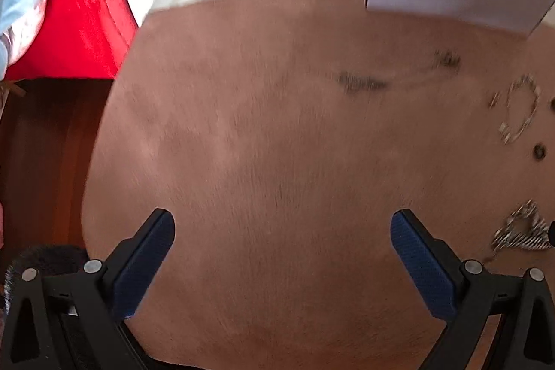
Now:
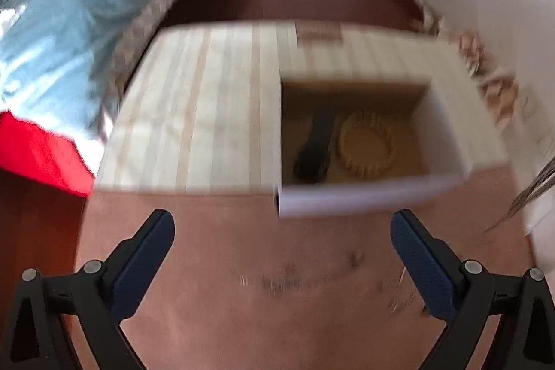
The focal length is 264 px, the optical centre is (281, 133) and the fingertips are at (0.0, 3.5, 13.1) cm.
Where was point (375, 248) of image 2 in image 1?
[477, 57]
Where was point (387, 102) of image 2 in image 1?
out of view
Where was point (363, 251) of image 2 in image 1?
[460, 54]
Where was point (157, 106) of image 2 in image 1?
out of view
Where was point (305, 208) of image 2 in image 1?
out of view
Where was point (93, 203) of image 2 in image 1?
[143, 28]
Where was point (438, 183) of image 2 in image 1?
out of view
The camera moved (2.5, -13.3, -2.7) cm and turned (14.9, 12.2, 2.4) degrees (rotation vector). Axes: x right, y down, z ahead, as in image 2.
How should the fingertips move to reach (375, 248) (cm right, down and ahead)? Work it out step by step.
Match in image 1: (477, 57)
Lens distortion: too large to triangulate
Depth by eye ≈ 23.4 cm
Right of the camera ≈ 9.5 cm
Down from the camera ≈ 11.4 cm
Offset = (right, down, depth) - fingertips = (9.5, 11.4, 23.4) - (0.0, 3.5, 13.1) = (9.5, 7.9, 10.3) cm
Is that point where the fingertips would close? no
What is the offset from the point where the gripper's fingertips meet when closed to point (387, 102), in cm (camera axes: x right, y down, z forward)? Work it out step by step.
Match in image 1: out of view, so can't triangulate
Depth by eye ≈ 28.9 cm
Right of the camera ≈ 12.5 cm
Down from the camera ≈ -3.6 cm
Offset = (right, down, depth) - fingertips = (12.5, -3.6, 28.9) - (0.0, 3.5, 13.1) = (12.5, -7.1, 15.8) cm
Is that point where the fingertips would close? no
